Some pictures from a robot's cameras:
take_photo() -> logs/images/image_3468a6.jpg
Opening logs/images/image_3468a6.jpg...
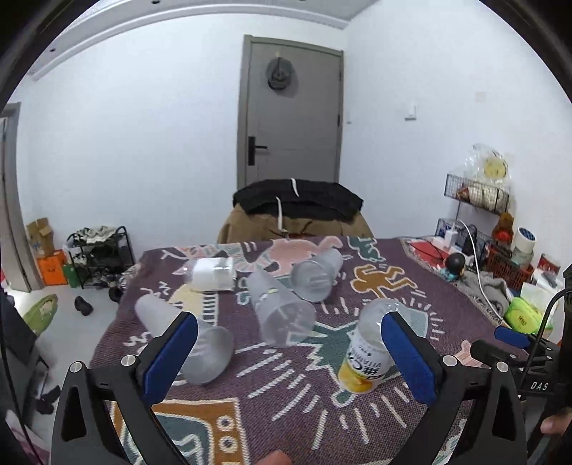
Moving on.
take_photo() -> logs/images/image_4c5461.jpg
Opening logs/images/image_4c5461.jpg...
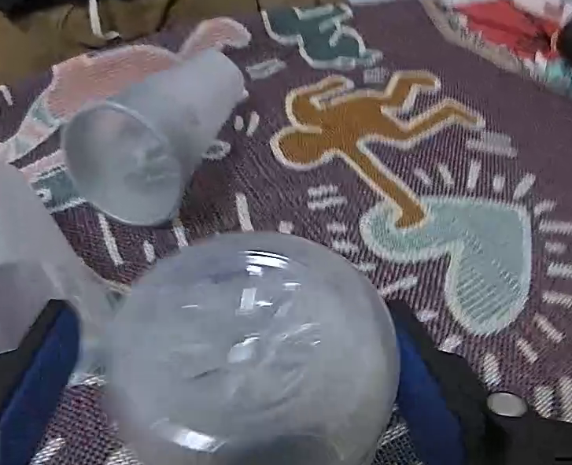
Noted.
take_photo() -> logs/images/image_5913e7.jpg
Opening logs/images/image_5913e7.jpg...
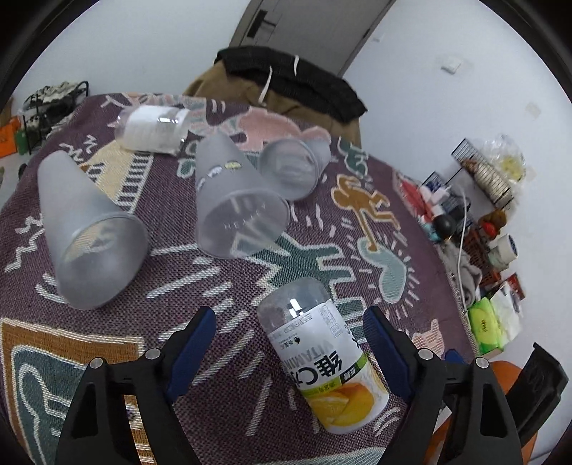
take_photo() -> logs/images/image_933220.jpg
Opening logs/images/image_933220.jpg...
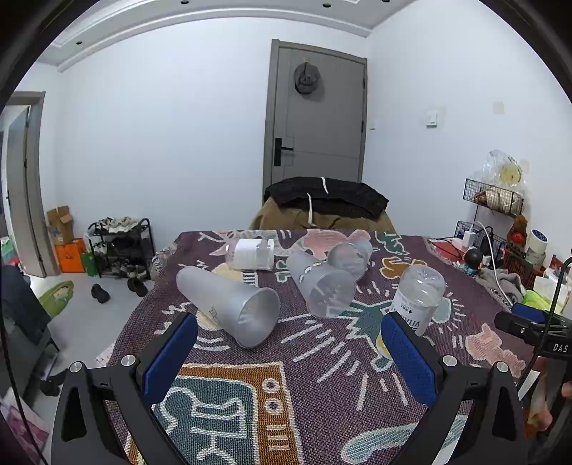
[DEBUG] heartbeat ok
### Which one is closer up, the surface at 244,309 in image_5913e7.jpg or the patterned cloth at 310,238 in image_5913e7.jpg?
The surface at 244,309 in image_5913e7.jpg.

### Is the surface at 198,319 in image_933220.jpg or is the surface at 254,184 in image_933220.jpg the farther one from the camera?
The surface at 254,184 in image_933220.jpg.

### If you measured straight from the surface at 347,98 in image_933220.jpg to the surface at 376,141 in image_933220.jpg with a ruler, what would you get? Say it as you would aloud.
Forty-six centimetres.

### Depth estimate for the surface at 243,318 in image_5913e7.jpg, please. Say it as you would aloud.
Nineteen centimetres.

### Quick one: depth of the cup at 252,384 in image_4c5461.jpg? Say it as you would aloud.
Eight centimetres.

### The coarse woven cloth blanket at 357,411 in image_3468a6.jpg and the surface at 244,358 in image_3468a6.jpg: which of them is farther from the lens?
The surface at 244,358 in image_3468a6.jpg.

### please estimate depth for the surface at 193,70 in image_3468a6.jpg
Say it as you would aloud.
One hundred fifteen centimetres.

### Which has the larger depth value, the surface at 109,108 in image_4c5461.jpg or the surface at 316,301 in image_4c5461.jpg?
The surface at 109,108 in image_4c5461.jpg.

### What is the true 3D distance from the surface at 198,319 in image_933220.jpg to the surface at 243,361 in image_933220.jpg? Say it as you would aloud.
Eleven centimetres.

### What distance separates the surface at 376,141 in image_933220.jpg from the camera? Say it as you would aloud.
One hundred fifty-four centimetres.

